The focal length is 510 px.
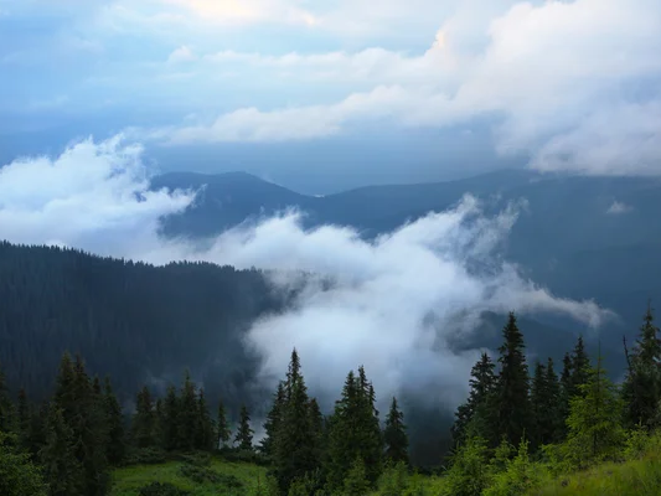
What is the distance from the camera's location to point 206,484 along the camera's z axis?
50275mm

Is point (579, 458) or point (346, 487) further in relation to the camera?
point (346, 487)

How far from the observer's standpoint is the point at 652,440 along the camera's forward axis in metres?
14.6

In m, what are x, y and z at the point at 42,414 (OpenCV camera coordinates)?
(-22.60, 13.15, 40.88)

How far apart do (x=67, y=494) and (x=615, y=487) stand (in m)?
34.5

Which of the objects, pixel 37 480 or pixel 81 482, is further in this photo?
pixel 81 482

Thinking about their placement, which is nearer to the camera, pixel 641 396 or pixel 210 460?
pixel 641 396

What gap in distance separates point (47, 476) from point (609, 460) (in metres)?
32.0

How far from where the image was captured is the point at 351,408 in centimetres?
3894

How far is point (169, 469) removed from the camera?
55.9m

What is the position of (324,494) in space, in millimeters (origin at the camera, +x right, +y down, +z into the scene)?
(-378, 15525, 32406)

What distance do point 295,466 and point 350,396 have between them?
7408 mm

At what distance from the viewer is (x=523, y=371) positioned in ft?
133

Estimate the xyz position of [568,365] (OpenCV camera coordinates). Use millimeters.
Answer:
(25981, 12824, 55645)

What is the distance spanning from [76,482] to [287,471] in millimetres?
14772

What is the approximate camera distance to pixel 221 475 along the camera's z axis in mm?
54797

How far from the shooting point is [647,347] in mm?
43006

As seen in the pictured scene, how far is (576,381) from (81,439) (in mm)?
43143

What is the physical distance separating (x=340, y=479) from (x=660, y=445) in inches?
1052

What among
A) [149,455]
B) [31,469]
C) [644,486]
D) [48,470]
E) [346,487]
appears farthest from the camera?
[149,455]

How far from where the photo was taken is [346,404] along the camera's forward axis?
39.2m

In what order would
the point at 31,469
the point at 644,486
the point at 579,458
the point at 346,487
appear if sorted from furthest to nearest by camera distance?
the point at 346,487 > the point at 31,469 > the point at 579,458 > the point at 644,486

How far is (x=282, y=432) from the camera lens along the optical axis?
4132 centimetres
